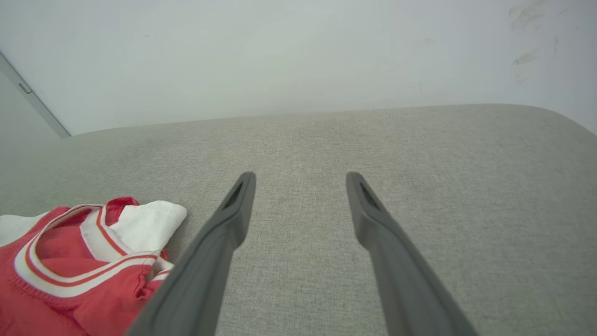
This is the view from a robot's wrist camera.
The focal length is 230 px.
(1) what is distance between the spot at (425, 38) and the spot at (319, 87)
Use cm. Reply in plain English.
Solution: The Euclidean distance from the spot at (425, 38) to the spot at (319, 87) measures 25.0 cm.
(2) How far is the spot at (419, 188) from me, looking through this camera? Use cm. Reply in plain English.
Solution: The spot at (419, 188) appears at a camera distance of 23.9 cm.
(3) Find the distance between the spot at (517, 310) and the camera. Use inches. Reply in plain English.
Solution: From the viewpoint of this photo, the spot at (517, 310) is 5.9 in away.
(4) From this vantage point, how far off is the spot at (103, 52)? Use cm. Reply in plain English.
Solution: In camera coordinates, the spot at (103, 52) has a depth of 60.2 cm.
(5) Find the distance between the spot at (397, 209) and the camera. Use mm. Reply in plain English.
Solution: In this image, the depth of the spot at (397, 209) is roughly 223 mm.
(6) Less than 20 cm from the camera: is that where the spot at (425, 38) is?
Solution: no
